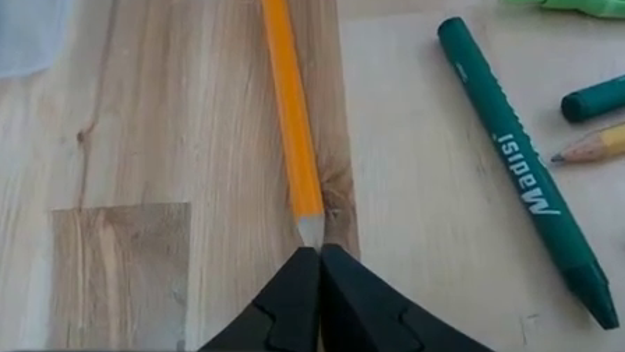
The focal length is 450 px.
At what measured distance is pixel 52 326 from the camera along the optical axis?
10.7 cm

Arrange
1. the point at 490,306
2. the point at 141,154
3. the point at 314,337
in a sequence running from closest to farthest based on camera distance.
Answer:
1. the point at 314,337
2. the point at 490,306
3. the point at 141,154

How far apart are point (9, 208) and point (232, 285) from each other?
0.226 feet

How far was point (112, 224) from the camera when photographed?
117 millimetres

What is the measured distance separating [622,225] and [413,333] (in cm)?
7.5

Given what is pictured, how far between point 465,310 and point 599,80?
7.4cm

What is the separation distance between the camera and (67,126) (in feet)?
0.43

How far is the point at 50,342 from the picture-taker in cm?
10.5

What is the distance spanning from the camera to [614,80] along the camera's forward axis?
0.12 meters

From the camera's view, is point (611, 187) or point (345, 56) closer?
point (611, 187)

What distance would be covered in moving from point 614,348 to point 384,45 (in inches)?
3.72

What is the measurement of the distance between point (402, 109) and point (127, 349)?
0.09 meters

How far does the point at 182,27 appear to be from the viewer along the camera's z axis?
14.3cm

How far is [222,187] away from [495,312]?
0.07 m

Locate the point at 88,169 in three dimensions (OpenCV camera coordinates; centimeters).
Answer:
(-6.4, -0.2, 12.4)

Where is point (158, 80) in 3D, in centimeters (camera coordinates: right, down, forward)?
(-4.7, -2.9, 13.5)

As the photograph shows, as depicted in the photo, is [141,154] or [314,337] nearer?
[314,337]

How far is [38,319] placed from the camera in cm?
10.8

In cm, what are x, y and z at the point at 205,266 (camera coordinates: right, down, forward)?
(-2.7, 2.3, 11.2)

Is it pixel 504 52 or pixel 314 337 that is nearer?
pixel 314 337

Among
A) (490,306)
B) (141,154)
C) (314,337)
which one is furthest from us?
(141,154)

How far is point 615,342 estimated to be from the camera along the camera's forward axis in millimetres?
100

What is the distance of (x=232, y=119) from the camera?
5.05 inches
